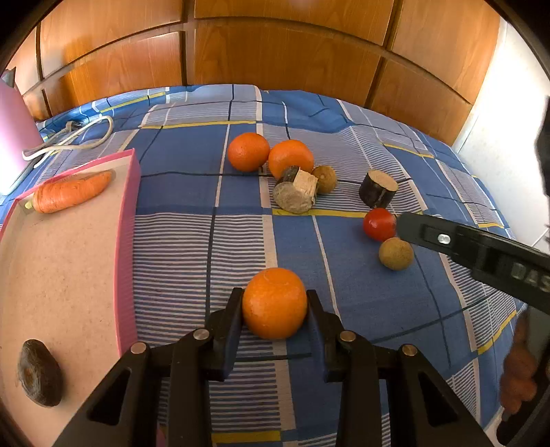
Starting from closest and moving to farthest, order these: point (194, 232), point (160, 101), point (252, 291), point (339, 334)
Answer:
point (339, 334) < point (252, 291) < point (194, 232) < point (160, 101)

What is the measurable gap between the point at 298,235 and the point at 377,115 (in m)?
0.356

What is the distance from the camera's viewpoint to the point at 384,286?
139 millimetres

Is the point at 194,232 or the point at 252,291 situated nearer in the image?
the point at 252,291

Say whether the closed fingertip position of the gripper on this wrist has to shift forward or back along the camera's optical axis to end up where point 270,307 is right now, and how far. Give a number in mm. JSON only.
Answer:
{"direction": "back", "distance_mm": 33}

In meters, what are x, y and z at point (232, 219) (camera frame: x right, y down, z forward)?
(-0.031, -0.015, 0.158)

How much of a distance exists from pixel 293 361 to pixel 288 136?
24.3 centimetres

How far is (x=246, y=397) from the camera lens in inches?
3.45

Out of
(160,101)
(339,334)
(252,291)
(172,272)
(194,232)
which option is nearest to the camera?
(339,334)

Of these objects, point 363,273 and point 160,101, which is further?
point 160,101

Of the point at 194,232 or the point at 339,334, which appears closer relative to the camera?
the point at 339,334

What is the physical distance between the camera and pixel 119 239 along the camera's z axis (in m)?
0.100

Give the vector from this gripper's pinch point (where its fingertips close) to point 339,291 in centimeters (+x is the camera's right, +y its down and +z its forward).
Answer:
(4.5, 0.0, 0.3)

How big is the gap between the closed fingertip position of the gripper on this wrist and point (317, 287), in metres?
0.030

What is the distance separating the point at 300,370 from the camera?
100 millimetres

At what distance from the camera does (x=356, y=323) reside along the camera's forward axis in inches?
4.73

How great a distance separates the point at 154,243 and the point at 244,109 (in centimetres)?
22.5

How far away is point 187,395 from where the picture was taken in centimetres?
4.6

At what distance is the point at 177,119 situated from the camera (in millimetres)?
242

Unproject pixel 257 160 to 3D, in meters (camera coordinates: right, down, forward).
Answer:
(-0.014, -0.070, 0.177)

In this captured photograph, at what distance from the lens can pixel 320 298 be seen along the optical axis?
0.129 meters

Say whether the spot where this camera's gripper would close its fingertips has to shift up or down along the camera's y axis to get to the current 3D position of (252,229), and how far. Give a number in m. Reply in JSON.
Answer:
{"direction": "up", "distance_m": 0.042}

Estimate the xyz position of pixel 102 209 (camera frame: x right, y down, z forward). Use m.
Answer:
(-0.151, -0.027, 0.141)

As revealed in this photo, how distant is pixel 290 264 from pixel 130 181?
0.140 metres

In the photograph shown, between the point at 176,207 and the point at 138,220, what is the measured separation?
34 millimetres

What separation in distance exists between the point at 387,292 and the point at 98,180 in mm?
270

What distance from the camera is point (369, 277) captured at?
14.2 cm
